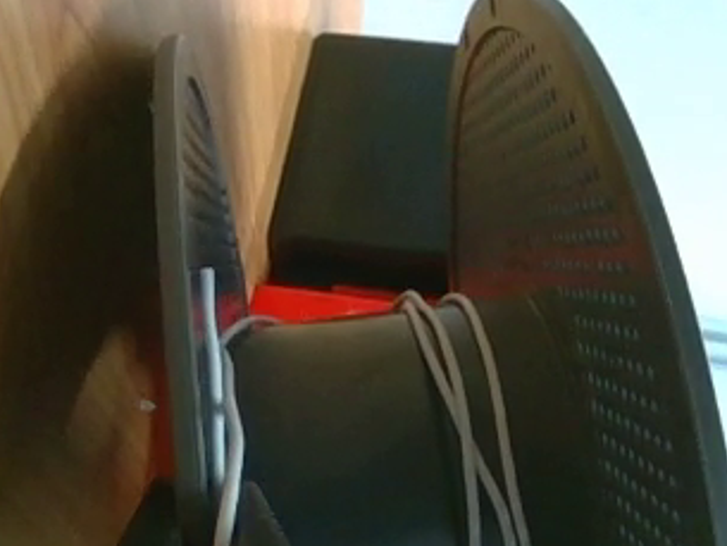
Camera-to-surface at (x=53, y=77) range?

15.9 cm

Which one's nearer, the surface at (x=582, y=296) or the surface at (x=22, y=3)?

the surface at (x=22, y=3)

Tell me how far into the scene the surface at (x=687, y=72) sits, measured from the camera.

64.8 cm

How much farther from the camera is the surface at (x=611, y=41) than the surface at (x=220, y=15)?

36.8 cm

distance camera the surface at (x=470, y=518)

18.2 cm

